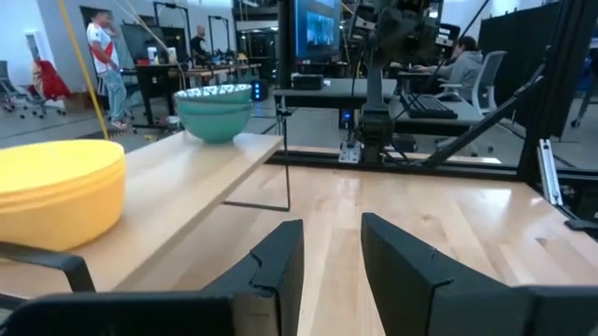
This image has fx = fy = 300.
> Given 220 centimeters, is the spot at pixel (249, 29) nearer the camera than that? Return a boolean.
False
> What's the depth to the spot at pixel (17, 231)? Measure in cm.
20
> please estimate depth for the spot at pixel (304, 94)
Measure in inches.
44
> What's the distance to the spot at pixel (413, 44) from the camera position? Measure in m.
0.48
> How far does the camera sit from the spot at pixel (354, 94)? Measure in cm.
105
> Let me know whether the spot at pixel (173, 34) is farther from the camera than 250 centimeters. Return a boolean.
True
